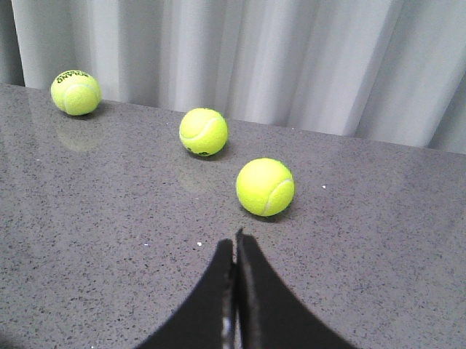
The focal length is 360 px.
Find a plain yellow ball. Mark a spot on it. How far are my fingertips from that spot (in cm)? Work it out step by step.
Where the fingertips would meet: pixel (239, 264), depth: about 11.7 cm
Plain yellow ball: pixel (264, 181), depth: about 38.8 cm
Forward = object depth - fingertip depth = 38.8 - 11.7 = 27.1 cm
Right of the fingertips: about 3.4 cm
Down from the fingertips: about -1.5 cm
Total distance = sqrt(forward^2 + right^2 + down^2) = sqrt(27.1^2 + 3.4^2 + (-1.5)^2) = 27.4 cm
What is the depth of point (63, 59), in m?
0.613
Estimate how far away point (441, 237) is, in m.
0.436
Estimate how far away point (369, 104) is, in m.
0.638
